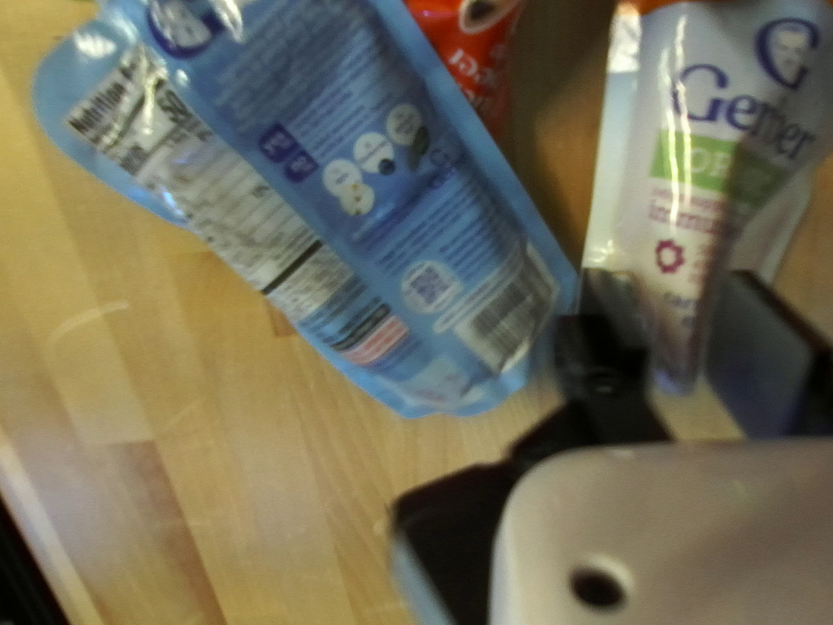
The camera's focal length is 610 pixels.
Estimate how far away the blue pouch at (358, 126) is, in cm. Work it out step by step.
Real span ≈ 6.7 cm
Edges: (242, 275), (426, 41)
Apparent span = √((426 - 242)² + (275 - 41)²) = 298 px
Depth = focal length × real span / apparent span = 610 × 6.7 / 298 = 13.7 cm
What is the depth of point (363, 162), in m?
0.14
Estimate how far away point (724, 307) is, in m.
0.15
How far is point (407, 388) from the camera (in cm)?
15.8
